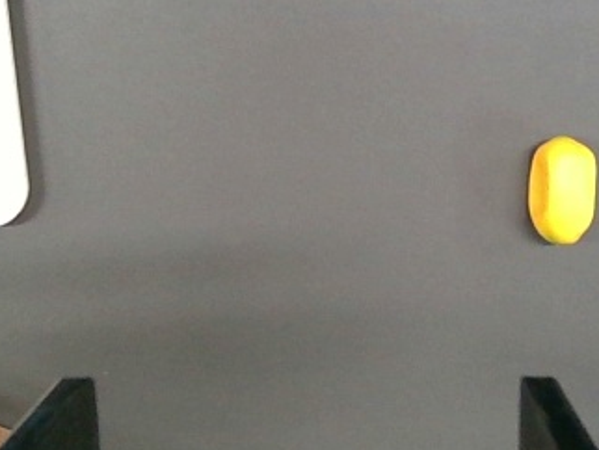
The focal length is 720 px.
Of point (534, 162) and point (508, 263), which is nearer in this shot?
point (534, 162)

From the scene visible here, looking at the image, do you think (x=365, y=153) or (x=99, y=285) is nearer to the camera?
(x=365, y=153)

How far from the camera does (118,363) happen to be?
2.078 feet

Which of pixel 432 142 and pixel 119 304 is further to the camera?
pixel 119 304

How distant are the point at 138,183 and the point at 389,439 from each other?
0.303 metres

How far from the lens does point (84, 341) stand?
631 mm

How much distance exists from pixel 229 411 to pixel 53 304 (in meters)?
0.175

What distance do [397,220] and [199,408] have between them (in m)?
0.234

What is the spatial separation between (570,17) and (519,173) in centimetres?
12.9

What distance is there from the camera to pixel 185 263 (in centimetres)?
60.7

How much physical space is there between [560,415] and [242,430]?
1.786ft

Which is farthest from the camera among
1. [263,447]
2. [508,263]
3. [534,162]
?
[263,447]

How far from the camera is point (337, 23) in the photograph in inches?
21.60

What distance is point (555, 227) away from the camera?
0.534 meters

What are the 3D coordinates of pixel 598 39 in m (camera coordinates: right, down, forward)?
(0.234, -0.144, 0.535)

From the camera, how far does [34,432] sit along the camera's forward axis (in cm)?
12.6

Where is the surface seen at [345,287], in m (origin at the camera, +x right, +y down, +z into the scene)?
(0.038, 0.050, 0.600)

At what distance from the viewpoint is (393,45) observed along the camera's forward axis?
1.801 ft

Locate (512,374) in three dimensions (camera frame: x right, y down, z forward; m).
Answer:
(0.179, 0.125, 0.607)

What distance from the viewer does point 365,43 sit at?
1.806 feet

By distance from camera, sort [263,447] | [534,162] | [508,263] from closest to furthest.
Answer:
[534,162] → [508,263] → [263,447]

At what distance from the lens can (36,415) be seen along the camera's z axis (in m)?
0.132

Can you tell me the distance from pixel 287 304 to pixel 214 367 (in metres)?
0.084
